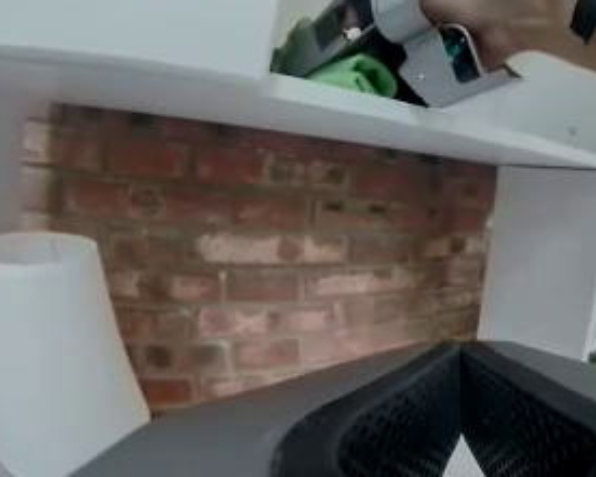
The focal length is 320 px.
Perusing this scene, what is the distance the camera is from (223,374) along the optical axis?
0.574 metres

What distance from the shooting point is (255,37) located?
0.558 ft

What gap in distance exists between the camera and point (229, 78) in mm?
177

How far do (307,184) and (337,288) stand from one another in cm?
18.3

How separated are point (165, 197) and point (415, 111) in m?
0.394

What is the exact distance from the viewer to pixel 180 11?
162 mm

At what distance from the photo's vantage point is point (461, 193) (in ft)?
1.872

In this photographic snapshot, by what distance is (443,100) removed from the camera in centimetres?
17.9

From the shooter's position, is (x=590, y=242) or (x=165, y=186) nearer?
(x=590, y=242)

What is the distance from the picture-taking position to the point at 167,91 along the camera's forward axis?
24.0 centimetres

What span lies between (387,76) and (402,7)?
0.059 m

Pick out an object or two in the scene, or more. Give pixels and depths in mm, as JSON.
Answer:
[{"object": "green cloth", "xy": [348, 74], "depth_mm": 215}, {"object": "shelf board", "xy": [463, 126], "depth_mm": 223}]

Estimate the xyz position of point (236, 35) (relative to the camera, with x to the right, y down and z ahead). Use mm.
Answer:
(-41, -106, 169)

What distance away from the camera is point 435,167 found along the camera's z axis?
21.57 inches

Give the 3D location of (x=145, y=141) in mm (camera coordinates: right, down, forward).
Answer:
(-219, -126, 474)

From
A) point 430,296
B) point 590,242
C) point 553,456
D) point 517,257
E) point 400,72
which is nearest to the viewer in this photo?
point 553,456

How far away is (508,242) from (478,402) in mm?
473

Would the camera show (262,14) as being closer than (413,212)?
Yes
